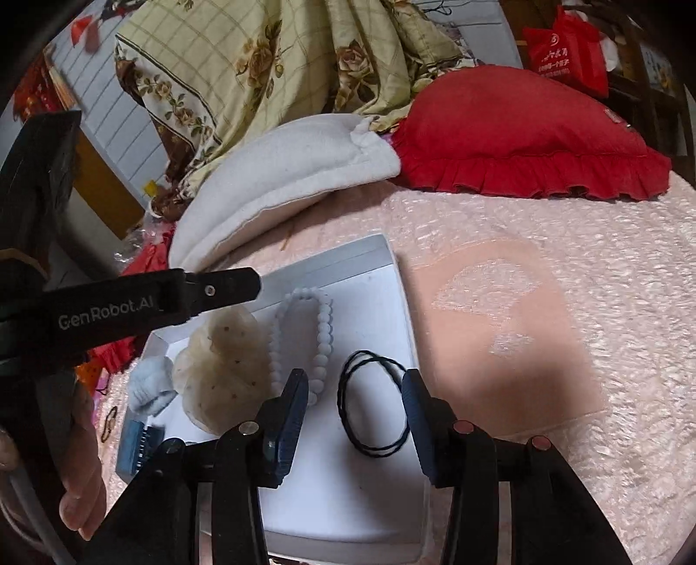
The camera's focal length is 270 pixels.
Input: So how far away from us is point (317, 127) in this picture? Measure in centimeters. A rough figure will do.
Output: 30cm
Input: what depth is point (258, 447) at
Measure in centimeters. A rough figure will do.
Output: 7cm
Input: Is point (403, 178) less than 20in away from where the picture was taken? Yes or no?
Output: Yes
